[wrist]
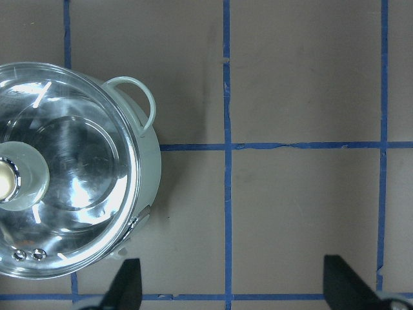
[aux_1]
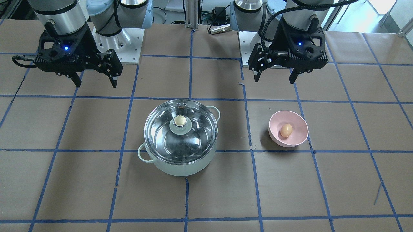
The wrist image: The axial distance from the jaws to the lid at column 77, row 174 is ten inches.
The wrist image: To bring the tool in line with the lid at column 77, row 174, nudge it left.
